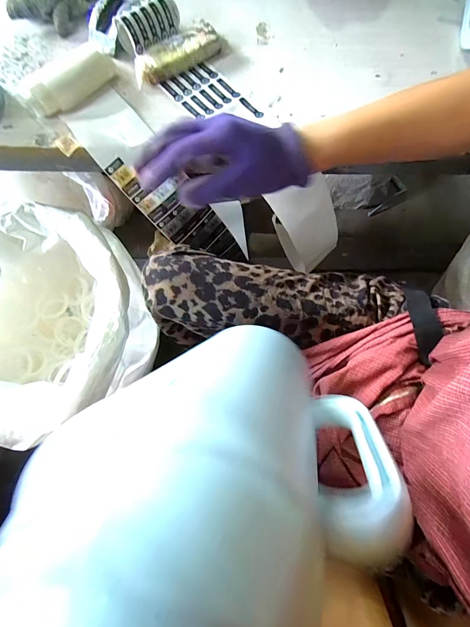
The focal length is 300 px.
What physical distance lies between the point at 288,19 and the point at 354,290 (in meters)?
0.51

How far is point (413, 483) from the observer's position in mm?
293

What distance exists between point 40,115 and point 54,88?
0.05 metres

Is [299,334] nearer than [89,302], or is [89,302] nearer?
[299,334]

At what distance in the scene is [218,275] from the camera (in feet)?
1.39

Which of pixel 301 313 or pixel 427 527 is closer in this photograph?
pixel 427 527

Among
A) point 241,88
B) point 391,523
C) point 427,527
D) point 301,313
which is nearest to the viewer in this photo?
point 391,523

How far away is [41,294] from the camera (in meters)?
0.62

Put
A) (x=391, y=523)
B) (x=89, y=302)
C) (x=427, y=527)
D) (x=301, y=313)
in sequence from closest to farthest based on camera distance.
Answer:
(x=391, y=523)
(x=427, y=527)
(x=301, y=313)
(x=89, y=302)

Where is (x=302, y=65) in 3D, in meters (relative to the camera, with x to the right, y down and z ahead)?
(0.117, -0.427, 0.491)

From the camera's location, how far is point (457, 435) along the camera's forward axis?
23.3 centimetres

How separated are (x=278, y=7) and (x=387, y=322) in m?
0.60

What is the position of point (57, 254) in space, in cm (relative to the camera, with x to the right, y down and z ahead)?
(-36.0, -12.2, 61.2)

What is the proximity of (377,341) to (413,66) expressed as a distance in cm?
48.4

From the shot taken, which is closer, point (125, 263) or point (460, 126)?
point (460, 126)

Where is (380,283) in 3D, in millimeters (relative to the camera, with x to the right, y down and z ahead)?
(242, -51, 482)

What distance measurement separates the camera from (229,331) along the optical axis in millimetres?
397

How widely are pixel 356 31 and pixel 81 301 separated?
733 millimetres

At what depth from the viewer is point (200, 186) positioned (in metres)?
0.26

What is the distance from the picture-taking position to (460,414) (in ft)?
0.74

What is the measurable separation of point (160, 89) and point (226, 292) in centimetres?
37.0

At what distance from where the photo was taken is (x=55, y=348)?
0.62 meters

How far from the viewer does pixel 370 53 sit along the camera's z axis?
0.50 meters
